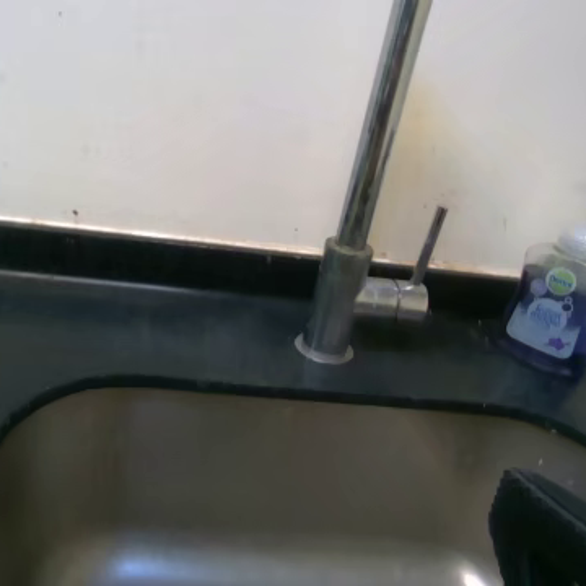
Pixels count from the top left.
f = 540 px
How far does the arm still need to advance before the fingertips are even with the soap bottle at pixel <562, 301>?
31.2 centimetres
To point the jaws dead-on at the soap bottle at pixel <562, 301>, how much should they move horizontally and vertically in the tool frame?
26.0 centimetres right, 13.0 centimetres down
